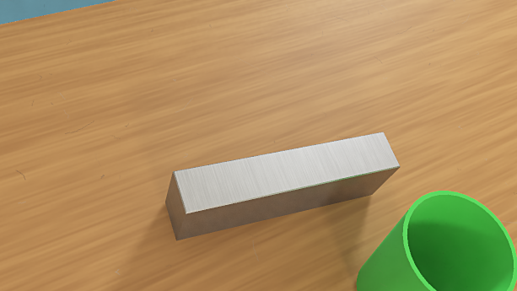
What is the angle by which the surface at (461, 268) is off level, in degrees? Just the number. 83
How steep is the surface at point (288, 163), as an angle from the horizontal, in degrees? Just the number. 0
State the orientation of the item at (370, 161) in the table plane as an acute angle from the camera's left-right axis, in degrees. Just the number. 20
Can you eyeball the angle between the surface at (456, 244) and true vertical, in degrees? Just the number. 7
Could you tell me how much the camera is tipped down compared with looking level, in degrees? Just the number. 56
